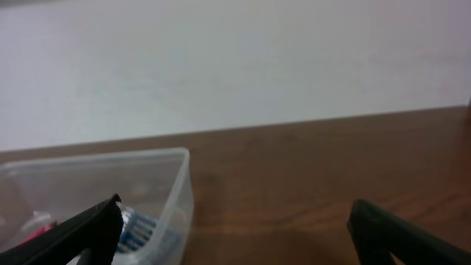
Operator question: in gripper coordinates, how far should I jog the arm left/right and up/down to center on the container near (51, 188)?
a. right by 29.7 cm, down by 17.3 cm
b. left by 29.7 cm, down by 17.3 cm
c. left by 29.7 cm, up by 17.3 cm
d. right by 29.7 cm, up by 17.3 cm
b.
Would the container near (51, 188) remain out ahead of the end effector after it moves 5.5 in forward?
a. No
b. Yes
b.
